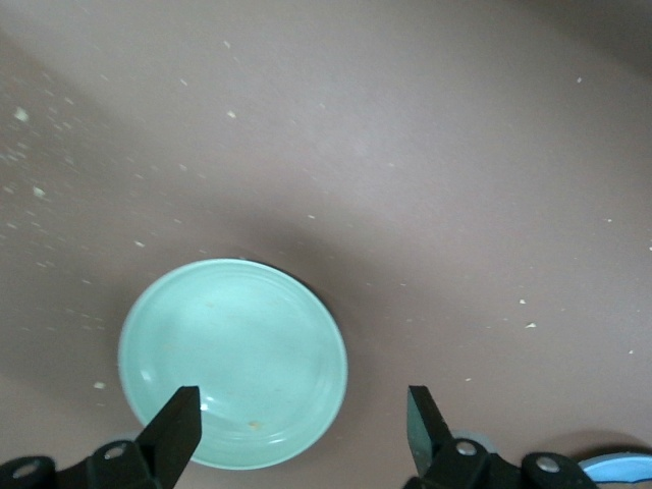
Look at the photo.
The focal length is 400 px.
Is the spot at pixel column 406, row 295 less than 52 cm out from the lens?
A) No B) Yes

B

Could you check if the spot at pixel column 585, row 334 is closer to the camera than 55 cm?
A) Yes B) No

A

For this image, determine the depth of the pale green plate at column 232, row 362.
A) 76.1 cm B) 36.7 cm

B

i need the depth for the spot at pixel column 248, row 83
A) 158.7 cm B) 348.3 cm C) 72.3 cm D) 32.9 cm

D

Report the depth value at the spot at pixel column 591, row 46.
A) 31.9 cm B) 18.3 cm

A

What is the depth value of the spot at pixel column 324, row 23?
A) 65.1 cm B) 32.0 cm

B

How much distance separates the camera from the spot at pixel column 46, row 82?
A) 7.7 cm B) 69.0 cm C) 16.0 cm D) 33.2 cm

D

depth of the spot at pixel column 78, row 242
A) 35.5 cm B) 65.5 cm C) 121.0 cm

A

